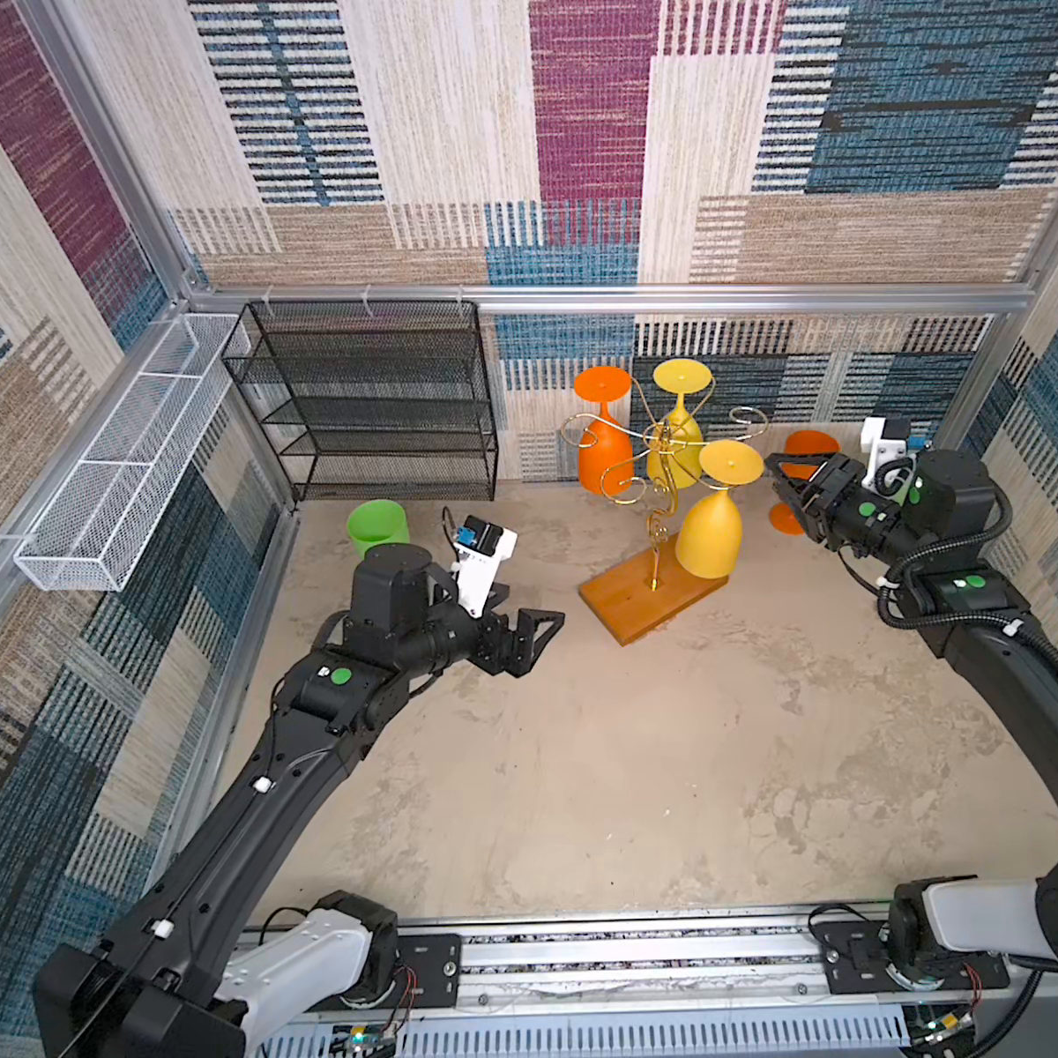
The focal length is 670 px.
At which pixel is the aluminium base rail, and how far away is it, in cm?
(725, 989), 73.9 cm
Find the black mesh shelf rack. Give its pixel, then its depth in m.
(361, 400), 1.130 m
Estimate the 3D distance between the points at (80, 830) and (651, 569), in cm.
78.7
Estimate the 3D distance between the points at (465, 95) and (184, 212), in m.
0.406
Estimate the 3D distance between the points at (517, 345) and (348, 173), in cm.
32.5
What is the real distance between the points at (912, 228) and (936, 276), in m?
0.100
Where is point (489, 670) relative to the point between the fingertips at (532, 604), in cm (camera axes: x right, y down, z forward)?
-3.5, 5.7, -8.9
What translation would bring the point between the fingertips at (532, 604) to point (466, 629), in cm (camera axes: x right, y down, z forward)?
-5.5, 1.5, -10.3
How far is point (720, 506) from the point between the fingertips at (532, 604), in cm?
26.5
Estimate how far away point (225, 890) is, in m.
0.420
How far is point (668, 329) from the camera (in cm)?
104.7
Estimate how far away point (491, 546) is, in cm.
64.1
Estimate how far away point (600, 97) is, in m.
0.786
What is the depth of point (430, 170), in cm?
84.6
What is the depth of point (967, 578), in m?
0.589
